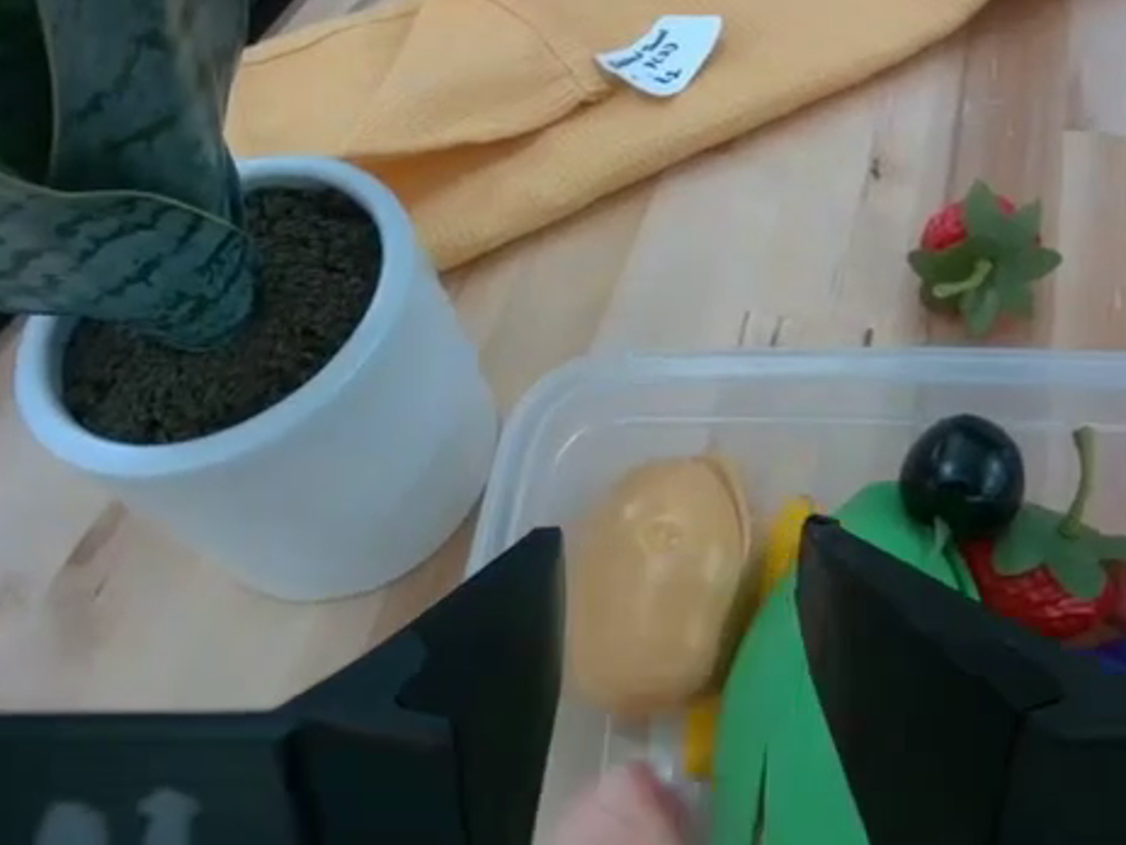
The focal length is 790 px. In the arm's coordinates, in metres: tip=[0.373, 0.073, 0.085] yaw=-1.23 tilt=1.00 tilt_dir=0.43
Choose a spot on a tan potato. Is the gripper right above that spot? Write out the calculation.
Tan potato: at (654, 576)
Going straight down, the gripper lands at: (693, 694)
Error right in the picture ≈ -0.006 m
Error up in the picture ≈ 0.021 m
Picture right, in the arm's axes = (cos(yaw), sin(yaw)) = (cos(-1.23), sin(-1.23)) = (0.334, -0.942)
Picture up, in the arm's axes = (-sin(yaw), cos(yaw)) = (0.942, 0.334)
Move = error right × picture right + error up × picture up = -0.006 × (0.334, -0.942) + 0.021 × (0.942, 0.334) = (0.018, 0.013) m
New position = tip + move = (0.373, 0.073) + (0.018, 0.013) = (0.391, 0.086) m
Length of the move = √(0.018² + 0.013²) = 0.022 m
Lined up (within 0.02 m)? 0.022 ≥ 0.02, so no
